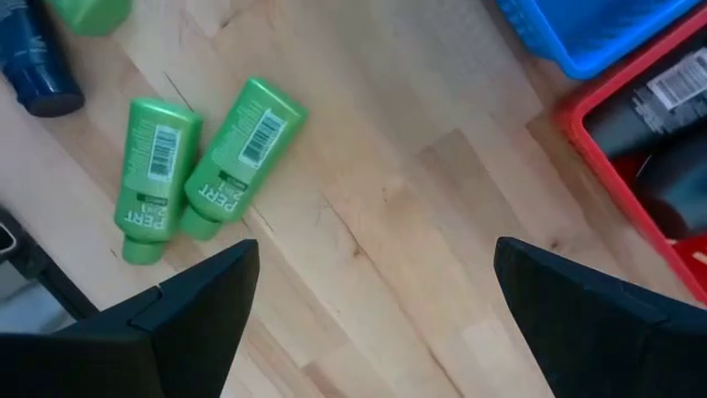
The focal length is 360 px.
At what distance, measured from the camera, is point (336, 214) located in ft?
0.736

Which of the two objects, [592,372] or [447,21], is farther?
[447,21]

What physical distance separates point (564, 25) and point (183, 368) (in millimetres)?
221

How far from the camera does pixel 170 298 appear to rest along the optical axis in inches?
2.69

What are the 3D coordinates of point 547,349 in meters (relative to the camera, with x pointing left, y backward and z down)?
(-0.047, -0.085, 0.036)

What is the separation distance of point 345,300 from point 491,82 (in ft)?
0.523

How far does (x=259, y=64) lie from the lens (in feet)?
0.679

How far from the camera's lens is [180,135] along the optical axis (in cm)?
19.7

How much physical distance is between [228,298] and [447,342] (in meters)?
0.194

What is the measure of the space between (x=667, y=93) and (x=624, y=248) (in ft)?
0.309

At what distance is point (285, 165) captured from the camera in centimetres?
22.0

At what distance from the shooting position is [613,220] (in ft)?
0.689

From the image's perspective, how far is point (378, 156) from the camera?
214mm

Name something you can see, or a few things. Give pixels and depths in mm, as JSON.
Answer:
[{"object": "red tray", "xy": [639, 144], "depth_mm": 177}]

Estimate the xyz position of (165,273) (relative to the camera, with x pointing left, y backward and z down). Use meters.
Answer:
(0.128, -0.246, 0.052)

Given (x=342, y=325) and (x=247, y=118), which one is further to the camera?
(x=342, y=325)

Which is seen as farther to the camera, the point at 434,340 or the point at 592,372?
the point at 434,340

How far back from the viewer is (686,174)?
162 mm
